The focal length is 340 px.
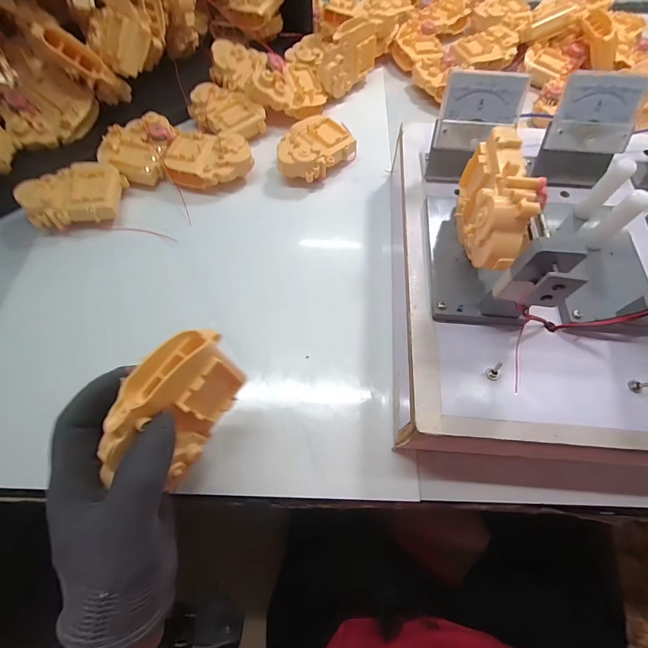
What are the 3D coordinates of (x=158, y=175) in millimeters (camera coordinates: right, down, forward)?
(-193, -172, 399)

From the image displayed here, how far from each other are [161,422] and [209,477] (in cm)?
10.4

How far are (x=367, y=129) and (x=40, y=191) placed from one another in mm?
389

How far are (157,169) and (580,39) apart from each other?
609 millimetres

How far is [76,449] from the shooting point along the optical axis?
187 mm

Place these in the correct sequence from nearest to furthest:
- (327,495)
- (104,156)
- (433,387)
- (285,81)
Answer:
(433,387), (327,495), (104,156), (285,81)

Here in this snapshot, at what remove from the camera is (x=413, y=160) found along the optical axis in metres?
0.34

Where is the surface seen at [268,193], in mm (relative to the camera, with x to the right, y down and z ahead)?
(-67, -157, 412)

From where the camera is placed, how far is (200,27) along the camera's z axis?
0.49 m

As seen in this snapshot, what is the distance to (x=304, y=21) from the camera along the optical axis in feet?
1.64

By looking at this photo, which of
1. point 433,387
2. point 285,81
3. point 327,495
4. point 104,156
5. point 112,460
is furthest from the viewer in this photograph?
point 285,81

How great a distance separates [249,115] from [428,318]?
349 mm

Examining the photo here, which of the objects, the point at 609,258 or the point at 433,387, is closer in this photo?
the point at 433,387

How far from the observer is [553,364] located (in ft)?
0.80

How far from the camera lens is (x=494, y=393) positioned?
239 mm

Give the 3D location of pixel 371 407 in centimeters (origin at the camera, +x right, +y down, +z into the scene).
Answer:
(4.1, 7.2, 29.4)

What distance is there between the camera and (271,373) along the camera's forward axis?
0.31 meters

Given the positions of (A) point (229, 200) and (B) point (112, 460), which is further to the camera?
(A) point (229, 200)

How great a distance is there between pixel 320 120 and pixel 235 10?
0.713 ft

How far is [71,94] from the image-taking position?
39.4cm

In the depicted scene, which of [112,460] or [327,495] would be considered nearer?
[112,460]

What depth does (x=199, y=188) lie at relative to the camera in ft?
1.32

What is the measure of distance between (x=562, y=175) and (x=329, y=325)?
25.2cm
